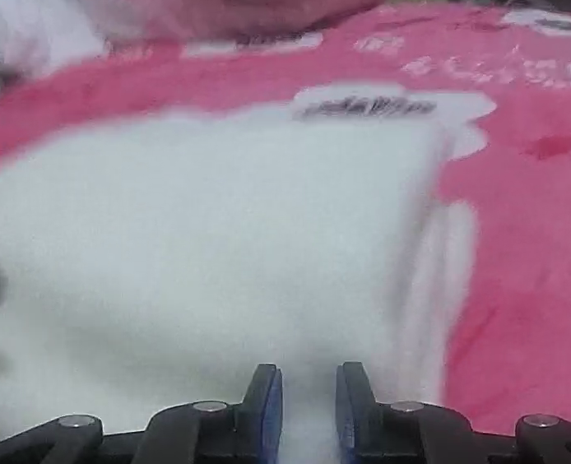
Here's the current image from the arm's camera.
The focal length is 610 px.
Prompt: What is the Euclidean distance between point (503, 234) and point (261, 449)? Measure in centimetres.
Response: around 31.1 cm

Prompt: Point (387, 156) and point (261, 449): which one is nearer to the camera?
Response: point (261, 449)

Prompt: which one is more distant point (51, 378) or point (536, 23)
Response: point (536, 23)

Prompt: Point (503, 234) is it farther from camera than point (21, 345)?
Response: yep

